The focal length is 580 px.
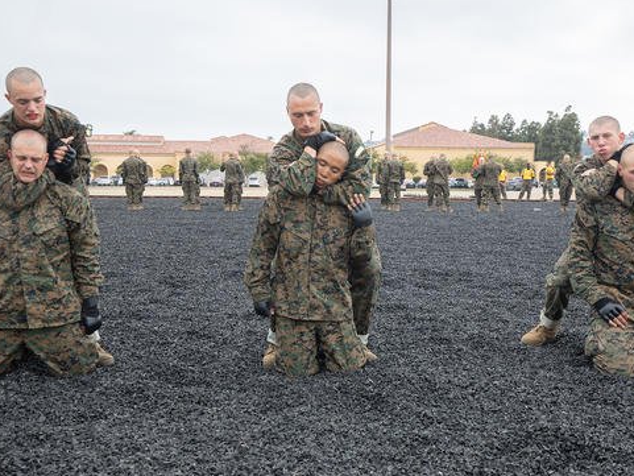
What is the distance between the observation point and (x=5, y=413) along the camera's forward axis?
10.8 feet

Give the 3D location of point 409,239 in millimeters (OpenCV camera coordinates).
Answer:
(1869, 28, 11739)

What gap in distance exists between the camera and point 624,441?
294cm

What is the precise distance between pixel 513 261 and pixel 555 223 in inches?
279

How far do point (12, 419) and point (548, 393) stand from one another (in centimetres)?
314

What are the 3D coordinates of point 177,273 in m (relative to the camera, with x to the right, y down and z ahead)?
(-1.86, 0.48, 7.82)

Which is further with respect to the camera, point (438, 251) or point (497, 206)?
point (497, 206)

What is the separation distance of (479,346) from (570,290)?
83cm

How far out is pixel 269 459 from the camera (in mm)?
2776

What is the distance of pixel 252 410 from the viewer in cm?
334

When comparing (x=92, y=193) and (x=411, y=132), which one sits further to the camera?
(x=411, y=132)

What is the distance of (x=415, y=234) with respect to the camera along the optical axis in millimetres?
12671

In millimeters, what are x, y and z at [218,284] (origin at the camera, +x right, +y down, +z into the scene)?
(-1202, 563, 7115)

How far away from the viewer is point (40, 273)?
374cm

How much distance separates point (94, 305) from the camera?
12.8ft

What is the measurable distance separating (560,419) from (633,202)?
5.76 feet

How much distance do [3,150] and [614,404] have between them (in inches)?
172

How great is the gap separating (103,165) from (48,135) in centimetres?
6908

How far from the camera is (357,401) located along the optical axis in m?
3.49

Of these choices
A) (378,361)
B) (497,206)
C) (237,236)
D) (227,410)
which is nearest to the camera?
(227,410)

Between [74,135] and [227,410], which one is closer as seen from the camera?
[227,410]

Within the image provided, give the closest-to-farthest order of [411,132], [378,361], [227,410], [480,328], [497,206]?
[227,410] → [378,361] → [480,328] → [497,206] → [411,132]

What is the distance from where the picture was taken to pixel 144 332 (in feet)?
16.2
